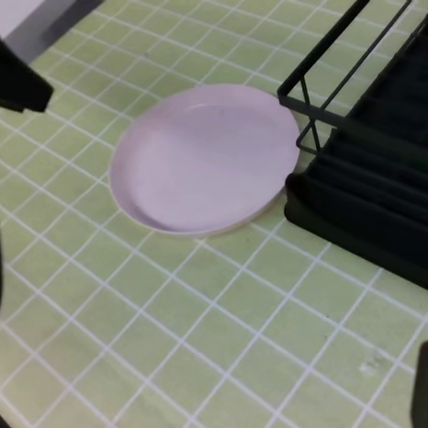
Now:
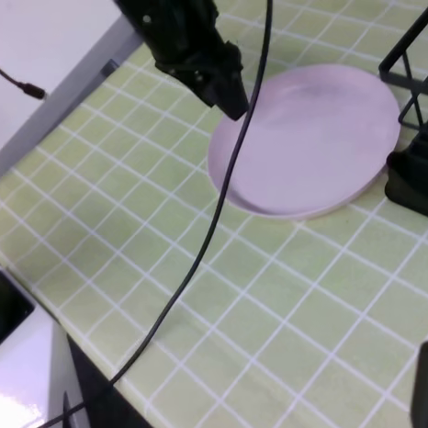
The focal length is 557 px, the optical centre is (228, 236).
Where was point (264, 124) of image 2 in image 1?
[170, 139]
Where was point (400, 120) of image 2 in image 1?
[298, 144]
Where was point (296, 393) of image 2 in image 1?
[189, 415]
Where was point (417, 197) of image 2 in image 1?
[312, 218]
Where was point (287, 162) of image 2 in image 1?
[190, 178]
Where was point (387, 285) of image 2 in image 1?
[282, 304]
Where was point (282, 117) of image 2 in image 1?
[187, 133]
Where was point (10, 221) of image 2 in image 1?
out of view
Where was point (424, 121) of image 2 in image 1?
[321, 146]
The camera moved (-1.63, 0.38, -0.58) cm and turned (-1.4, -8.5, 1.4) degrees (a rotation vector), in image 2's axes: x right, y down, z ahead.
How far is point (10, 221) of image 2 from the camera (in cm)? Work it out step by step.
Same point in image 1: out of view, so can't triangulate
Depth ~ 68.4 cm
